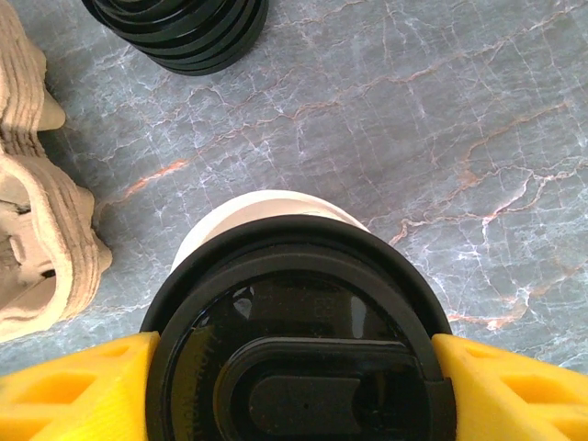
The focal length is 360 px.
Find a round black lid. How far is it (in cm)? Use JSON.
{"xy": [297, 325], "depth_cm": 8.4}
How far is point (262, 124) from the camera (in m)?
0.24
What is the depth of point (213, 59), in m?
0.21
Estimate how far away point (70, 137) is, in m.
0.26
